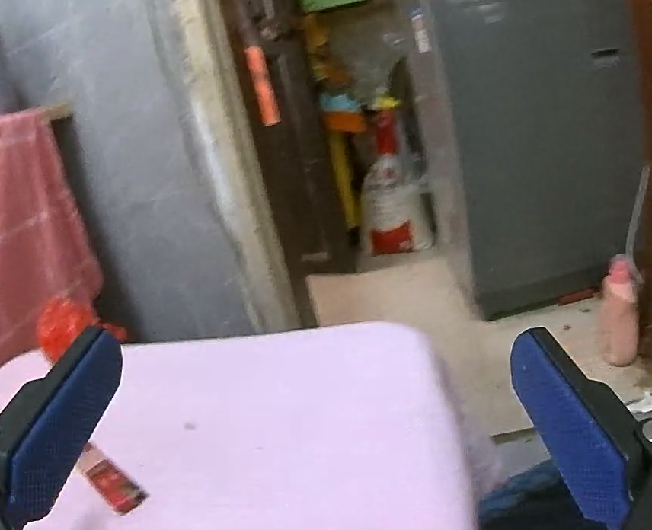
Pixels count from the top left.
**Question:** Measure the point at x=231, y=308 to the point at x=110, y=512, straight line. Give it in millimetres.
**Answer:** approximately 498 millimetres

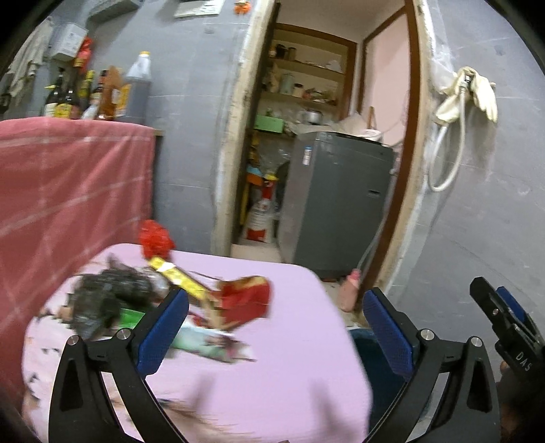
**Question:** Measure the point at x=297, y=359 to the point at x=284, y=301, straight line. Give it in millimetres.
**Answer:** approximately 112 millimetres

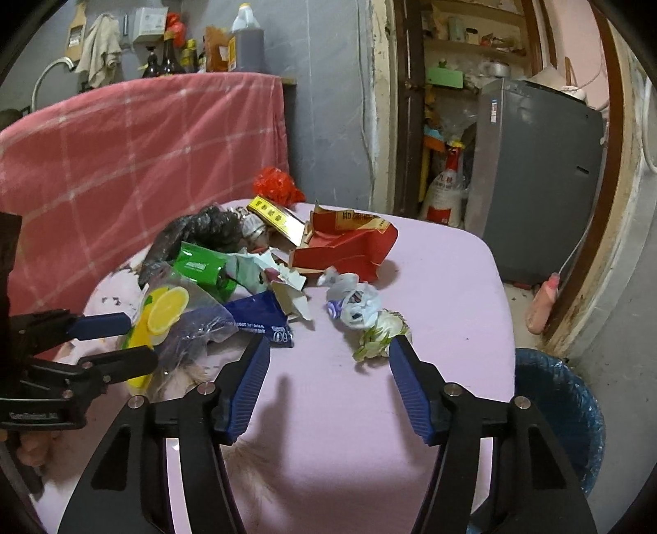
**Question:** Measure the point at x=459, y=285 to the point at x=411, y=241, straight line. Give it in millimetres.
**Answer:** approximately 91 millimetres

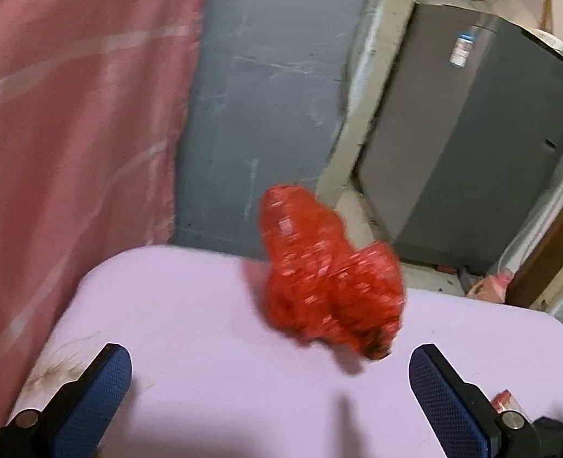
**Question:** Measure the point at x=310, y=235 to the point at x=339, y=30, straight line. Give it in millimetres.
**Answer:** approximately 328 millimetres

